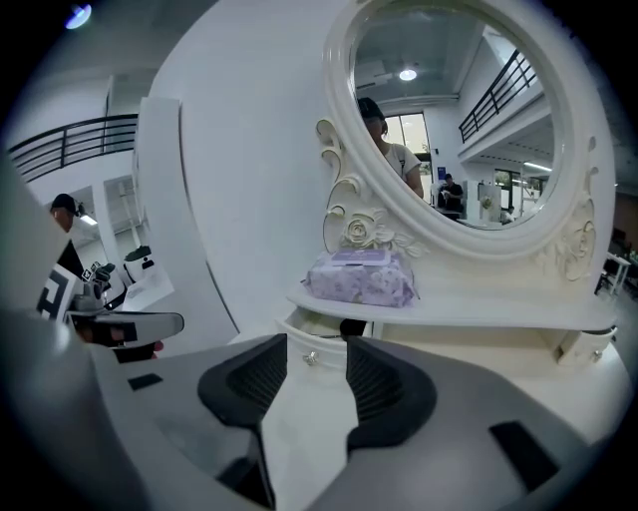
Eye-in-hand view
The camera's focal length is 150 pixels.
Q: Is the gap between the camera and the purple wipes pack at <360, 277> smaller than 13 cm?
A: no
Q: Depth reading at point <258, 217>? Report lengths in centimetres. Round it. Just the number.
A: 46
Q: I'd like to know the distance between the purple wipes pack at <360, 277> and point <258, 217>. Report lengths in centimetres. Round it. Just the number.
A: 39
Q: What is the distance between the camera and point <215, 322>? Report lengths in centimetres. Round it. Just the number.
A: 85
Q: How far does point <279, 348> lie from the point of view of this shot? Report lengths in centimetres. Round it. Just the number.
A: 10
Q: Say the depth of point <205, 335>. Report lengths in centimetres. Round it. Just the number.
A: 79
